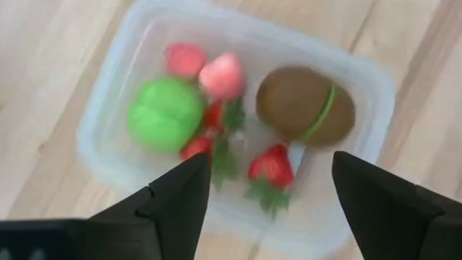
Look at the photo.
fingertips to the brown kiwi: 6 cm.
